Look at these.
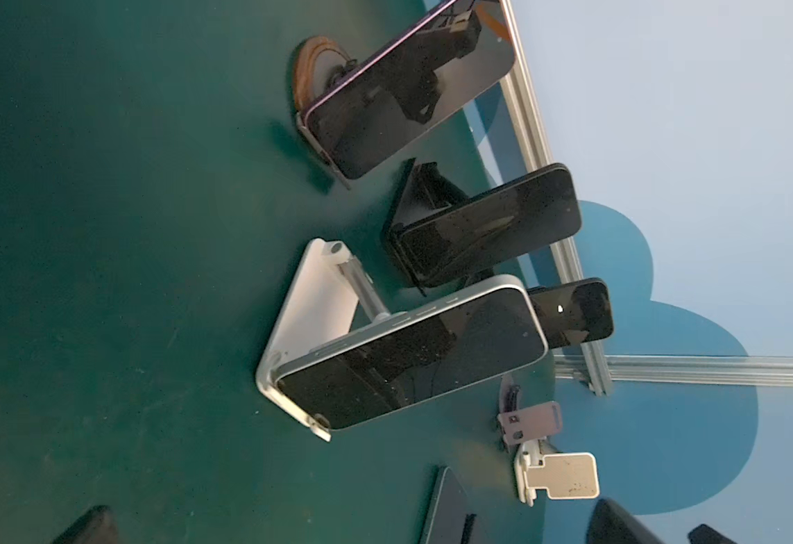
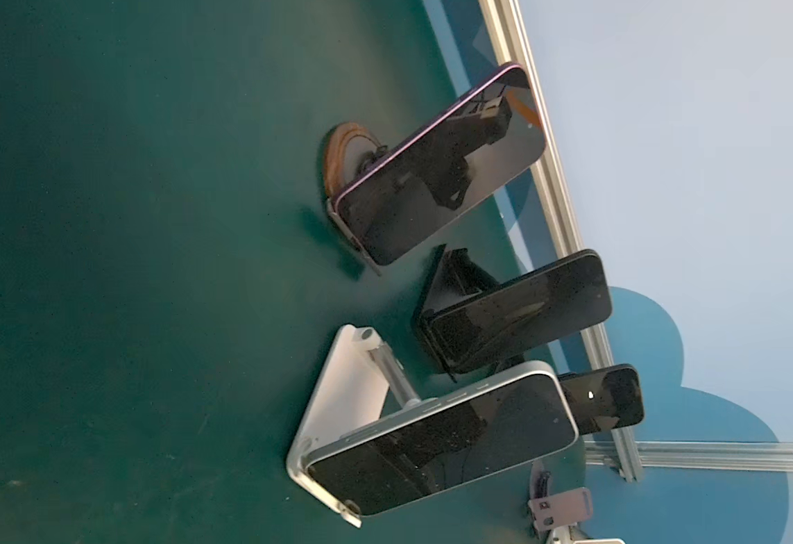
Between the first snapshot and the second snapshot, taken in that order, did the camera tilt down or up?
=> up
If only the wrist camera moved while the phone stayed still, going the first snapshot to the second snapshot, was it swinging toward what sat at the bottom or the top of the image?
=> the top
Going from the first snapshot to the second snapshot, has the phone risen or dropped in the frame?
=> dropped
